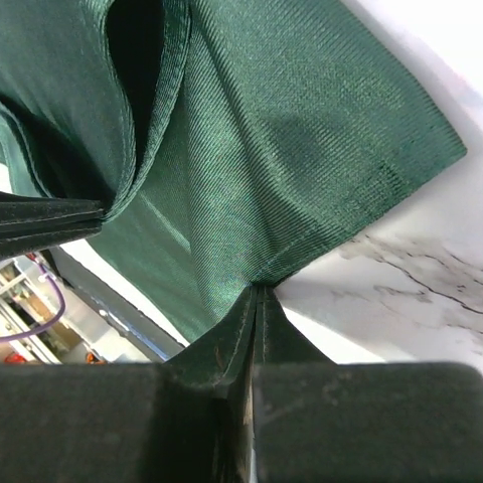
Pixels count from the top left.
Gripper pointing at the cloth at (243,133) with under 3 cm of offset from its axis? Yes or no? no
